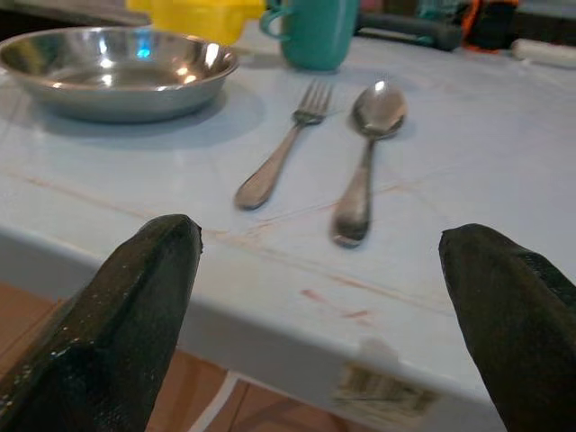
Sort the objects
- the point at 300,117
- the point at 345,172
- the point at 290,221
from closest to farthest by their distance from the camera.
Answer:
the point at 290,221
the point at 345,172
the point at 300,117

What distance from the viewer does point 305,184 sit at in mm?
200

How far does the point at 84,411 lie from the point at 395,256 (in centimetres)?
13.6

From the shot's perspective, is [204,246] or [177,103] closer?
[204,246]

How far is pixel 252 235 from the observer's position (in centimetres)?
16.2

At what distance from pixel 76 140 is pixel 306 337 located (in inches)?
6.85

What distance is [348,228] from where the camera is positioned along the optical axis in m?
0.176

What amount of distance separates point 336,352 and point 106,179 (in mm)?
136

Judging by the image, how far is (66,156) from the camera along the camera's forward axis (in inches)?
7.67

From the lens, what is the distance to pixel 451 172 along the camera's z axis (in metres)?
0.237

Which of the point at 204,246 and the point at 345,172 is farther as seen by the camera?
the point at 345,172

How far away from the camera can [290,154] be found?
22.6 centimetres

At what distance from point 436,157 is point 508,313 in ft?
0.652

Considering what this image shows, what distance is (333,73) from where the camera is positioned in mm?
386

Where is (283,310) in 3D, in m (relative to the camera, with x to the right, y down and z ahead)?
(-0.002, 0.035, 0.133)

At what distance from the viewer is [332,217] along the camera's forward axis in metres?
0.181

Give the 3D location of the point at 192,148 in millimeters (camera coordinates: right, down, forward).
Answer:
(-57, -38, 218)

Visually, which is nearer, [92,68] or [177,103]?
[177,103]

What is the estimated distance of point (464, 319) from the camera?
0.291 ft

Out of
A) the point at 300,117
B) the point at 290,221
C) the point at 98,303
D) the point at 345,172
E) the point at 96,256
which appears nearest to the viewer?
the point at 98,303

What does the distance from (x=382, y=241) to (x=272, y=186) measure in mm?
63

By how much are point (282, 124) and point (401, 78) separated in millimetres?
221

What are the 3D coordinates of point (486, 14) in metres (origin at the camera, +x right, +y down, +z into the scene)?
(0.334, -0.336, 0.615)
